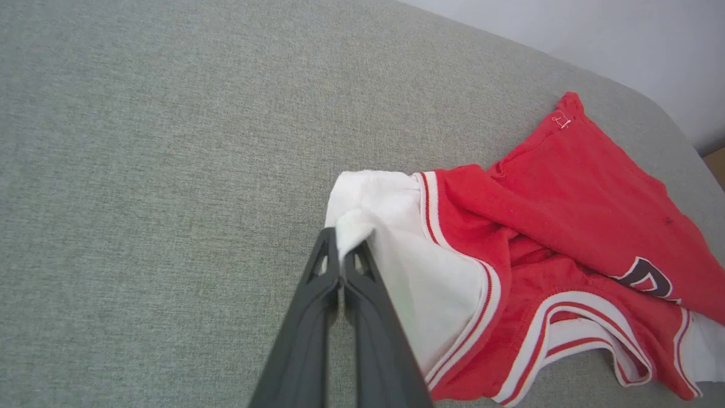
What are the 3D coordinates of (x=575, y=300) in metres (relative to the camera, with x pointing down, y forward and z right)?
(0.069, 0.220, 0.153)

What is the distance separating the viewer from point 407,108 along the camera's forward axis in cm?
25.3

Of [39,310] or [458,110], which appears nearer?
[39,310]

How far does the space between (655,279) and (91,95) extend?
1.455ft

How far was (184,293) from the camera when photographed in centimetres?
15.4

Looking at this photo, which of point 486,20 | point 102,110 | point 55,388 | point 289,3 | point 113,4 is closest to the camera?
point 55,388

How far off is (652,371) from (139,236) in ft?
1.21

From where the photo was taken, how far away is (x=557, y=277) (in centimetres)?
21.6

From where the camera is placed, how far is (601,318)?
8.86 inches

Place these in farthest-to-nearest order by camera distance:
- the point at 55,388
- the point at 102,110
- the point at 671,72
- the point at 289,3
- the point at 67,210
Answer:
the point at 671,72, the point at 289,3, the point at 102,110, the point at 67,210, the point at 55,388

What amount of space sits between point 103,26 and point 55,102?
0.08 m

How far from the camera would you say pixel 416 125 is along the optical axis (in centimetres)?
24.5

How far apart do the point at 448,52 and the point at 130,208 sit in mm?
326

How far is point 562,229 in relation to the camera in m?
0.22

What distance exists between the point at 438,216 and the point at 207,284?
0.14 m

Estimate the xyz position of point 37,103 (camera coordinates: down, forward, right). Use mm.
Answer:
(-60, 164, -195)

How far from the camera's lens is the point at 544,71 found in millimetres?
396

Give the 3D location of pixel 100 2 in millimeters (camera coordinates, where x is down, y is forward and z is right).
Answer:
(-157, 213, -205)

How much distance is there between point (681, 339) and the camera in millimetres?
256

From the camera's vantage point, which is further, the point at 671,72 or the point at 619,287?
the point at 671,72

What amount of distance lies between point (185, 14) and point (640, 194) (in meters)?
0.45

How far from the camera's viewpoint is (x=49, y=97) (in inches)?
6.62

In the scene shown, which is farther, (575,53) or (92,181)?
(575,53)
